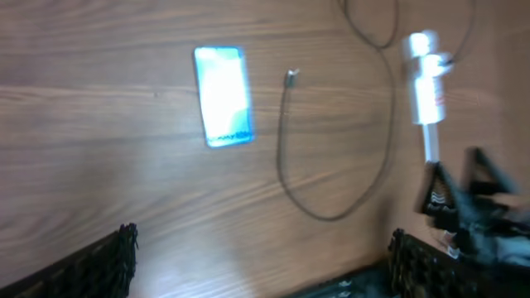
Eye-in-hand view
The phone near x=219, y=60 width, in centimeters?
About 8.4 centimeters
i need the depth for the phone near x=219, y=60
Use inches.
About 16.9 inches
